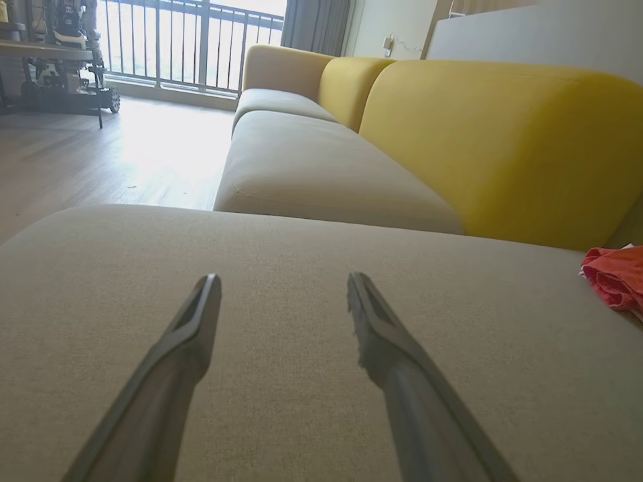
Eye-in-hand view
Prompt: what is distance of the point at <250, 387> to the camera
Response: 0.223 metres

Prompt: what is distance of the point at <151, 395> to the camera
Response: 0.062 metres

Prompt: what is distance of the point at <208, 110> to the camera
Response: 3.192 metres

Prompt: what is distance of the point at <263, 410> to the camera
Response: 0.212 metres

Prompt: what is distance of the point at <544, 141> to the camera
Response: 0.711 metres

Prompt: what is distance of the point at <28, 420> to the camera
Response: 0.167 metres

